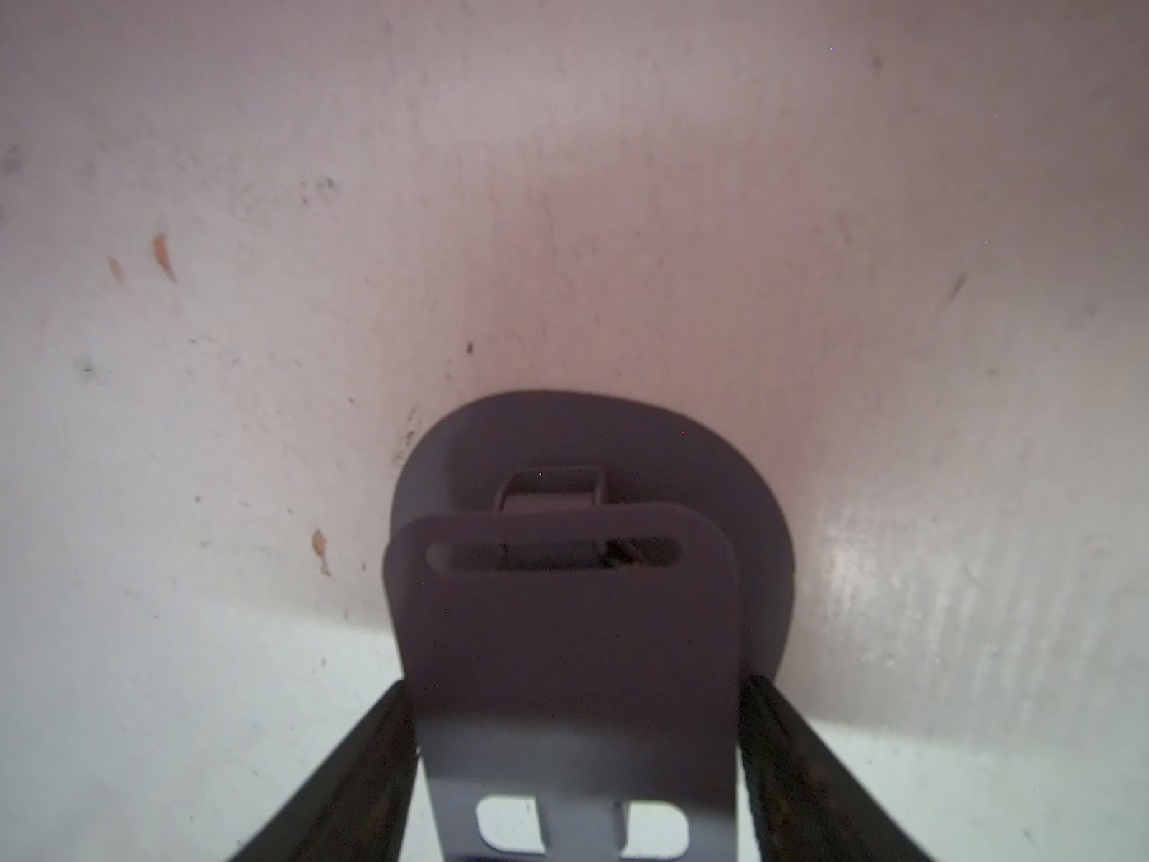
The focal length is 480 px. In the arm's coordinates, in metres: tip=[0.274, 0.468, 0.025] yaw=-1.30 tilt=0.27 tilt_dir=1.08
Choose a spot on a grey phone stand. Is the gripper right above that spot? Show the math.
Grey phone stand: pixel (566, 634)
Where the gripper would land: (587, 705)
Gap right in the image ≈ -0.002 m
Gap up in the image ≈ 0.022 m
Image right, in the arm's axes = (cos(yaw), sin(yaw)) = (cos(-1.30), sin(-1.30)) = (0.267, -0.964)
Image up, in the arm's axes = (-sin(yaw), cos(yaw)) = (0.964, 0.267)
Move = gap right * image right + gap up * image up = -0.002 * (0.267, -0.964) + 0.022 * (0.964, 0.267) = (0.021, 0.008) m
New position = tip + move = (0.274, 0.468) + (0.021, 0.008) = (0.295, 0.476) m
Distance to move = sqrt(0.021^2 + 0.008^2) = 0.022 m
Lined up (within 0.02 m)? 0.022 >= 0.02, so no
